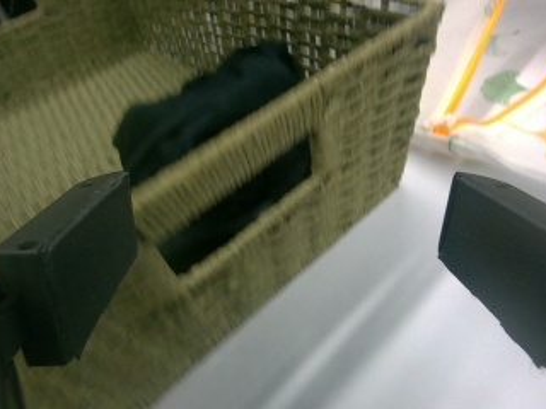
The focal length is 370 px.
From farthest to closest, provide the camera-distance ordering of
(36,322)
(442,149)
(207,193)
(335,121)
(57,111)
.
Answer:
(57,111), (442,149), (335,121), (207,193), (36,322)

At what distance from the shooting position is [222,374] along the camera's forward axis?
0.190 m

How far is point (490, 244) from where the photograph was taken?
3.24 inches

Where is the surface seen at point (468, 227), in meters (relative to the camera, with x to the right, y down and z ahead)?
(0.047, 0.006, 0.089)

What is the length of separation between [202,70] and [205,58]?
0.017 m

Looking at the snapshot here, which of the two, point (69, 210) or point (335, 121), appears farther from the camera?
point (335, 121)

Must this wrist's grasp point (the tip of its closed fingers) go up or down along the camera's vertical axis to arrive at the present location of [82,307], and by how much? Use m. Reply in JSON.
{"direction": "down", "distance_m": 0.025}

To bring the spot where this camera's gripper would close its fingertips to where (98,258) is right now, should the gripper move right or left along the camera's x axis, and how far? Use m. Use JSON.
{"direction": "left", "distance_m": 0.039}

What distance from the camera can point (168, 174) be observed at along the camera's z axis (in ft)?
0.381

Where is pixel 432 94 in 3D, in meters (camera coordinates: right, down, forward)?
(0.141, -0.098, 0.330)

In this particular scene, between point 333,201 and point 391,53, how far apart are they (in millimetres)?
79

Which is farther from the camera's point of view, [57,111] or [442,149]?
[57,111]

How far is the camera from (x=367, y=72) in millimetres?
164

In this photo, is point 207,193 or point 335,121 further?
point 335,121

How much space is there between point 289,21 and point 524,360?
0.805ft

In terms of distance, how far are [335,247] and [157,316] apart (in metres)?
0.124

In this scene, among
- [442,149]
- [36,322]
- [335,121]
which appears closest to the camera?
[36,322]

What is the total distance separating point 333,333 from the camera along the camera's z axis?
0.652ft

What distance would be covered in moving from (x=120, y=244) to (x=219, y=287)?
0.087 m

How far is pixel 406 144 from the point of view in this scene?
0.237 m

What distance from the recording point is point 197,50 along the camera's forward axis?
0.365 m

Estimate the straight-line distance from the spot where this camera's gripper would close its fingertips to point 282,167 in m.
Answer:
0.074

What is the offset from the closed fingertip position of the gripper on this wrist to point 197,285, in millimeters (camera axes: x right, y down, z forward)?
(-33, 37, 41)

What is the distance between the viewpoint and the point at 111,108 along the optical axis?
360 mm

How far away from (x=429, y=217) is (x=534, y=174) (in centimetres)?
8.4

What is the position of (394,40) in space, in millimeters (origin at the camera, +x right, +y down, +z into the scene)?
(55, -74, 167)

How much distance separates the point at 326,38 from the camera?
0.792 feet
